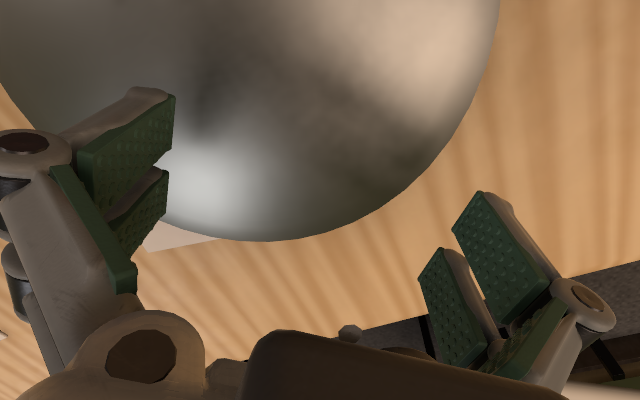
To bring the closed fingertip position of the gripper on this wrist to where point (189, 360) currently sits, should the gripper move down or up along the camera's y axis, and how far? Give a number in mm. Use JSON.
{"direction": "down", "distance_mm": 21}

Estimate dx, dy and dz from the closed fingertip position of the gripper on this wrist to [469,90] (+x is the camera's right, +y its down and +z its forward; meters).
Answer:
(0.061, -0.044, 0.002)

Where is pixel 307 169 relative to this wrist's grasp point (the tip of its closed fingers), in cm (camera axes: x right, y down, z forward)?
(-0.4, -1.4, 1.7)

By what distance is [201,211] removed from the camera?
0.561 ft

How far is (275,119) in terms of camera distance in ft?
0.455

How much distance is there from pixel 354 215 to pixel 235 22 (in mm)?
99

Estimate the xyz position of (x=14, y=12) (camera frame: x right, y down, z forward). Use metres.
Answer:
(-0.109, -0.067, 0.124)

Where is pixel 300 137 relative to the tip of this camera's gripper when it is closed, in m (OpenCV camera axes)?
(-0.006, -0.026, 0.007)

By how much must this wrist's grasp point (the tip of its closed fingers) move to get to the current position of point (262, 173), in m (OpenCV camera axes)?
(-0.024, -0.012, 0.019)

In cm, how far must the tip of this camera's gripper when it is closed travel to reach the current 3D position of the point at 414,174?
5.3

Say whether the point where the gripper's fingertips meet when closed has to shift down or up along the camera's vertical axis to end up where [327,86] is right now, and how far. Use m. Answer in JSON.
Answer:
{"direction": "up", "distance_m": 0.043}

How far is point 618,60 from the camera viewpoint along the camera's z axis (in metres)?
0.168

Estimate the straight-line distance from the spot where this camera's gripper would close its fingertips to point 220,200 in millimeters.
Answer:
55

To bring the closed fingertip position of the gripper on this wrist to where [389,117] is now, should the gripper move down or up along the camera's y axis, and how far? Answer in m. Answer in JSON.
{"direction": "up", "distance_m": 0.034}

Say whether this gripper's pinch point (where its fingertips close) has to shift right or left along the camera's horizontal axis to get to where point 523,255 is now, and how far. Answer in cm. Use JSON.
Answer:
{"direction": "right", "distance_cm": 6.1}

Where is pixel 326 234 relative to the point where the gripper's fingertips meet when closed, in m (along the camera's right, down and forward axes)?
(0.006, 0.023, 0.099)

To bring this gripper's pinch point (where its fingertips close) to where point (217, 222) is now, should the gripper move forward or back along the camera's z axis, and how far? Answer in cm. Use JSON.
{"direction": "forward", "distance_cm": 3.9}

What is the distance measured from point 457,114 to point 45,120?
0.574 feet

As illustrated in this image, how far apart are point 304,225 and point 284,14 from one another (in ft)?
0.314

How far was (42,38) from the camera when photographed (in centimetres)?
12.8
